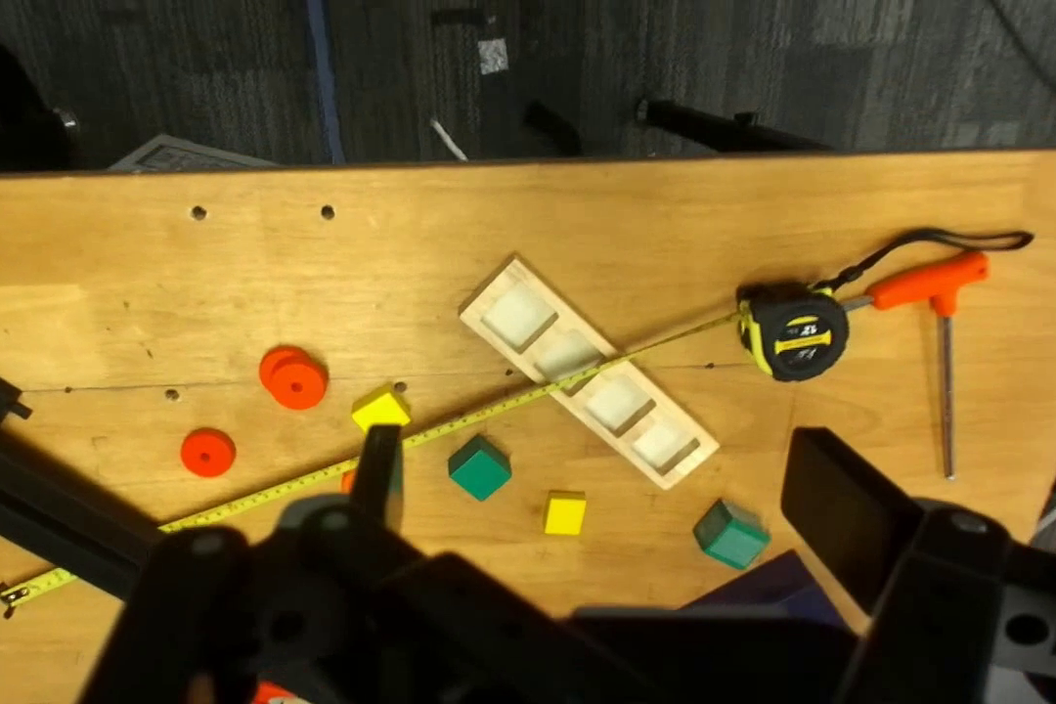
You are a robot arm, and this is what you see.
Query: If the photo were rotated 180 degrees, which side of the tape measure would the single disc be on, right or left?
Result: right
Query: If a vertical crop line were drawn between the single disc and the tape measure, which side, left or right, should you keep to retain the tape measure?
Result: right
